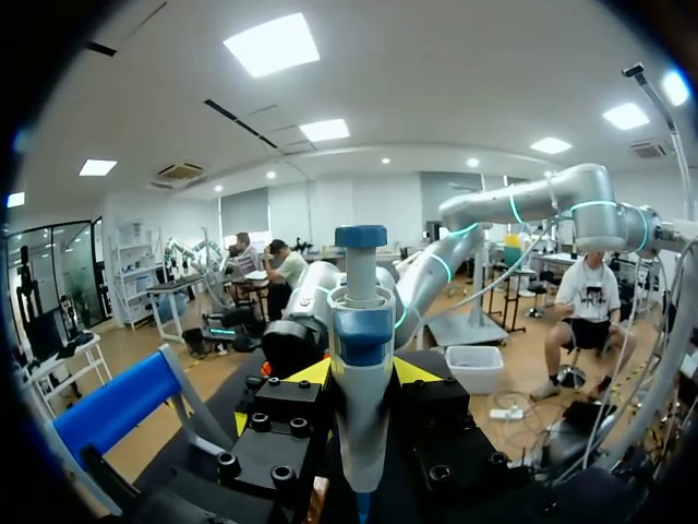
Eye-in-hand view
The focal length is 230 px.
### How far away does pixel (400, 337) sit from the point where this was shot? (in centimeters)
Approx. 43 cm

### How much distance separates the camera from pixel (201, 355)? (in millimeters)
Approx. 2067 mm

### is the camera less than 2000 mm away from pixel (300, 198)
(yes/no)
No

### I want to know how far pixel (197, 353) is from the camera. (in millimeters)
Approx. 2049 mm

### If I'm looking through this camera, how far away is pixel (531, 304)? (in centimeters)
Approx. 292 cm

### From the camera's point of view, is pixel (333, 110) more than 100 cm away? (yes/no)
Yes

